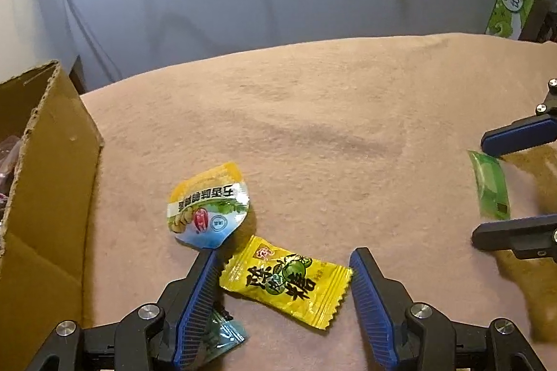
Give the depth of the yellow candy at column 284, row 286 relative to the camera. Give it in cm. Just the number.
11.2
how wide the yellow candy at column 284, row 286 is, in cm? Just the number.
2.5
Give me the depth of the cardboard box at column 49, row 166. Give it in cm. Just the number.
9.9
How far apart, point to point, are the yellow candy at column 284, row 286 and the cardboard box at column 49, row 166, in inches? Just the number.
4.5
